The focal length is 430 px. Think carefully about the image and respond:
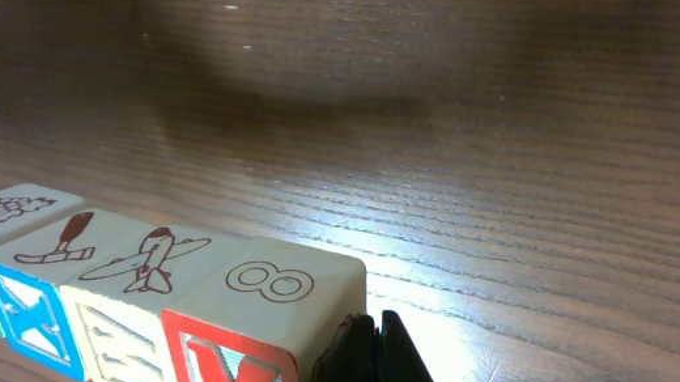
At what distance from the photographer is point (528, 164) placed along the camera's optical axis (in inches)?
6.11

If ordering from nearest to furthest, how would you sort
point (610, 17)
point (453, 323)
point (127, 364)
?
point (127, 364) → point (610, 17) → point (453, 323)

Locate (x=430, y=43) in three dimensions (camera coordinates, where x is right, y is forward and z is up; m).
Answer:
(0.034, 0.157, 0.055)

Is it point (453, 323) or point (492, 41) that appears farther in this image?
point (453, 323)

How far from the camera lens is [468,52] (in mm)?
154

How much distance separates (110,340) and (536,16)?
160mm

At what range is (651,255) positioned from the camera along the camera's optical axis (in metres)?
0.149

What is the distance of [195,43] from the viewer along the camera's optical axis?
18.3 cm

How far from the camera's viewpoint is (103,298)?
3.52 inches

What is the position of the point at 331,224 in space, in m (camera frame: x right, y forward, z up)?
(-0.003, 0.181, -0.014)

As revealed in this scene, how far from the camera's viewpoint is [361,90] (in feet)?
0.549

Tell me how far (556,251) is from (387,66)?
9.7 cm

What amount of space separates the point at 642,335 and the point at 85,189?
9.98 inches

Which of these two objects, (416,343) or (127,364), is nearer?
(127,364)

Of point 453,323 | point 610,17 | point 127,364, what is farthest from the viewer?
point 453,323

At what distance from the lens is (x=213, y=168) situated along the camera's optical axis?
7.53 inches

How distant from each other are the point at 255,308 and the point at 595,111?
13.4 centimetres

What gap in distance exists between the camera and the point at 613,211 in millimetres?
150

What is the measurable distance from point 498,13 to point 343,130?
72 millimetres

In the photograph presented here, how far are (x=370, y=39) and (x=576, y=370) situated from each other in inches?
6.08

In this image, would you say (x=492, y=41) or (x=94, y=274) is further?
(x=492, y=41)

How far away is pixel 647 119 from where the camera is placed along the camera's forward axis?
0.141 meters

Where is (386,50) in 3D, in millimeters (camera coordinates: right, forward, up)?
(18, 162, 54)
